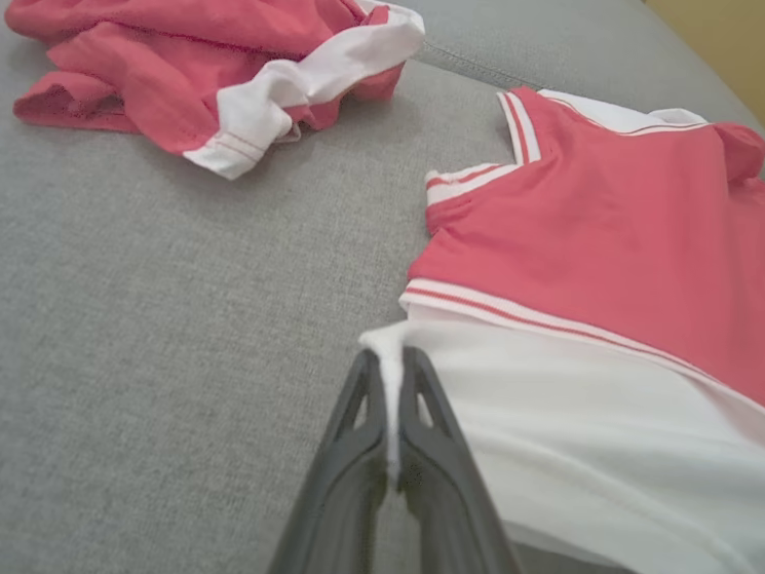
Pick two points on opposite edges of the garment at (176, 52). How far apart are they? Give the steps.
Actual size ≈ 17.0 cm
Endpoints: (9, 6), (339, 98)
Size in pixels = √((339 − 9)² + (98 − 6)²) = 343 px
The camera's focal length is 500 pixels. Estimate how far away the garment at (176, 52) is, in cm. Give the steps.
Distance from the camera = focal length × actual size / size in pixels = 500 × 17.0 / 343 = 24.8 cm
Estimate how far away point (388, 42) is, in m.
0.26
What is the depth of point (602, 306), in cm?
20.7
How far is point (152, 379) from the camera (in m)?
0.16
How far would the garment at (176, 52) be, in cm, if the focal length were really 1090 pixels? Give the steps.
Distance from the camera = focal length × actual size / size in pixels = 1090 × 17.0 / 343 = 54.0 cm
